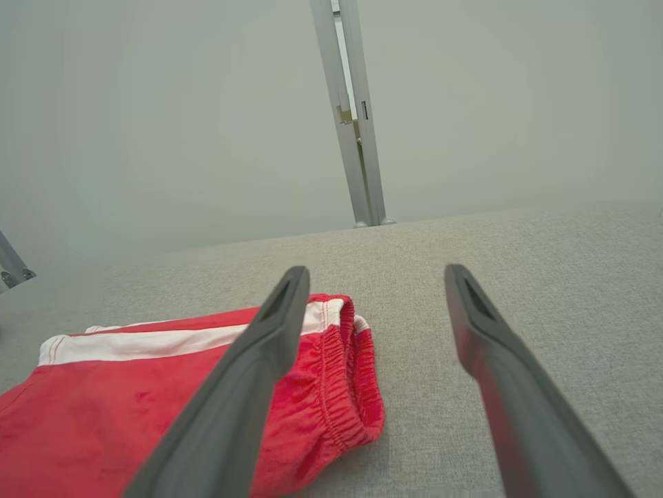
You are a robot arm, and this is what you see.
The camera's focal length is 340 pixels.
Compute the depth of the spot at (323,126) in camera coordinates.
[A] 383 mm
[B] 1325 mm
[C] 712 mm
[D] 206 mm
C
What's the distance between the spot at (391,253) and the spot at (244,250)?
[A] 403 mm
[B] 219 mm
B
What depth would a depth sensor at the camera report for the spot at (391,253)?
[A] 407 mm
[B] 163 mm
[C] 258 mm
A
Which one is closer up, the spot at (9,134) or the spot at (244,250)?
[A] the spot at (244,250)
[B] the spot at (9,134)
A
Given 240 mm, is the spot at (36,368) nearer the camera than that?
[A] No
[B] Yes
A
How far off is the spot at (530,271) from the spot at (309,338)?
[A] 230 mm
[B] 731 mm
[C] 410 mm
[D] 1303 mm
A
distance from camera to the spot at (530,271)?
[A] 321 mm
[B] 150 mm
A
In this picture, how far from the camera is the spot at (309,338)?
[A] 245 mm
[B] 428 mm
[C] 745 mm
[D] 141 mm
A
